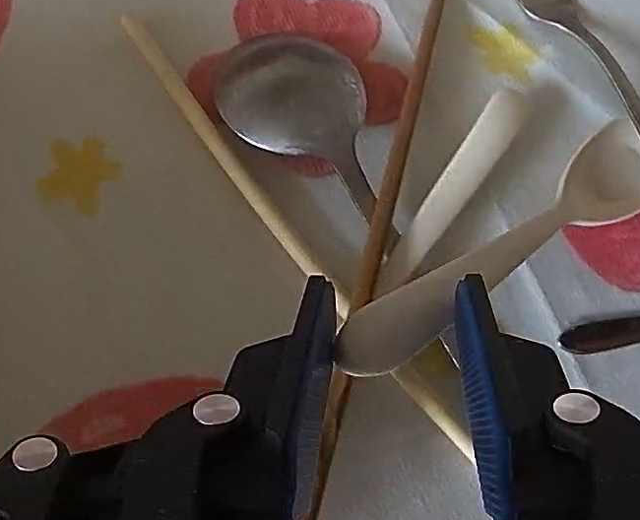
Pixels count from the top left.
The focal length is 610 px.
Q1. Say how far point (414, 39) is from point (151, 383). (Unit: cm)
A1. 13.7 centimetres

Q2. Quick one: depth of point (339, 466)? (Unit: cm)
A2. 15.4 centimetres

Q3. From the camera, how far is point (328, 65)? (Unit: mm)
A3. 179 millimetres

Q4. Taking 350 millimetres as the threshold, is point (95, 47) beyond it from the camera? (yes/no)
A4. no

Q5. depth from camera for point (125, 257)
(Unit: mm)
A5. 161 millimetres

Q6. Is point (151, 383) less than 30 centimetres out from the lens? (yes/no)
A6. yes

